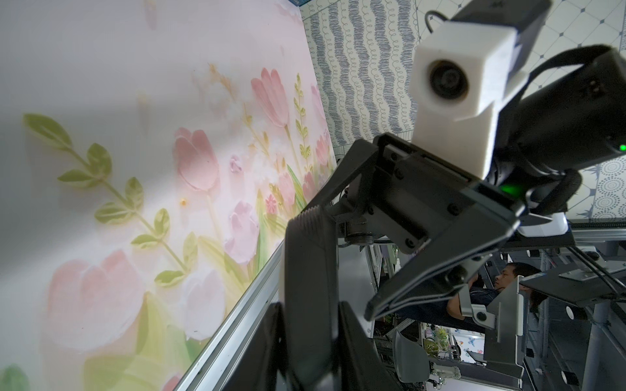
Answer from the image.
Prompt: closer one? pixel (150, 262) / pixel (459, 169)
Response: Pixel (459, 169)

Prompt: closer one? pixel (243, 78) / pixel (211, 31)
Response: Pixel (211, 31)

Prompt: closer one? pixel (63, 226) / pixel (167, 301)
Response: Pixel (63, 226)

